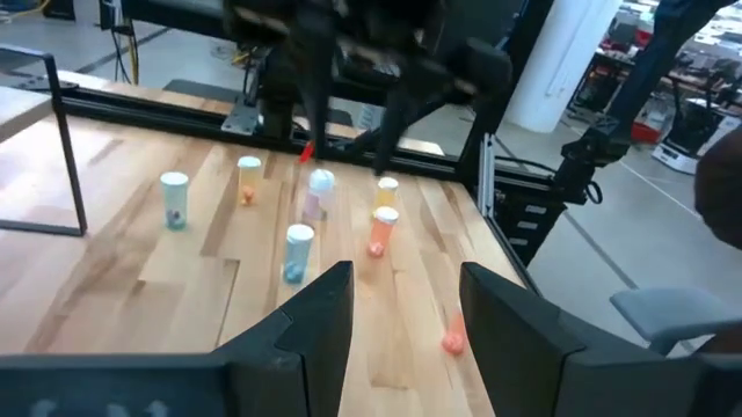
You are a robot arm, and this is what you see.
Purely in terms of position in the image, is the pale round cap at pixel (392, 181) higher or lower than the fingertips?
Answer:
higher
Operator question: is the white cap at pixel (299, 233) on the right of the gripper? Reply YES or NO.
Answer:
NO
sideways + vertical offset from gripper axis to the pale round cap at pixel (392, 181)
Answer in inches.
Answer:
0.5in right, then 3.3in down
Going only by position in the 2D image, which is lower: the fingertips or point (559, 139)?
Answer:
the fingertips
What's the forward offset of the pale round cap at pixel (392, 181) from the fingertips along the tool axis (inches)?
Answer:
16.2in
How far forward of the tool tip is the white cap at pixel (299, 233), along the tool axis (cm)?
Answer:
25.0cm
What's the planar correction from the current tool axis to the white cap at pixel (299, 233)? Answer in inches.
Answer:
3.4in left, then 3.7in down
